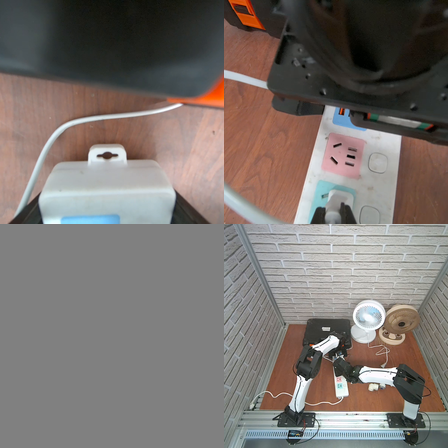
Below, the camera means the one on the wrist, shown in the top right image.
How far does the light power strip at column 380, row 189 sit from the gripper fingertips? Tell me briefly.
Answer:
1.9 inches.
